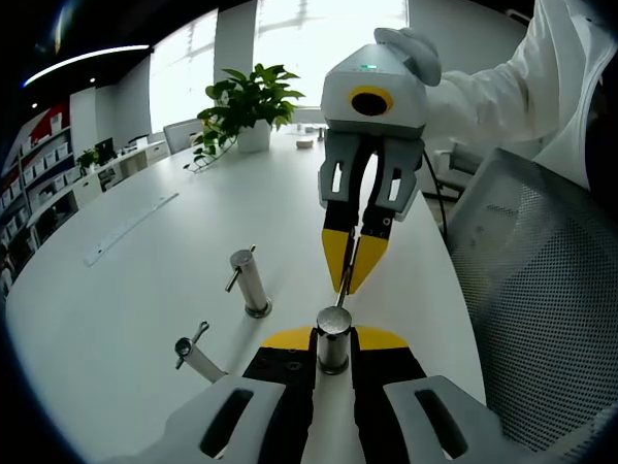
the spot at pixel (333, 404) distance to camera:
12 cm.
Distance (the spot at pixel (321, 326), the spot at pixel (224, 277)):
16 cm.
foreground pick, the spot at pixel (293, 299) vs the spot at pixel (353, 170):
The spot at pixel (353, 170).
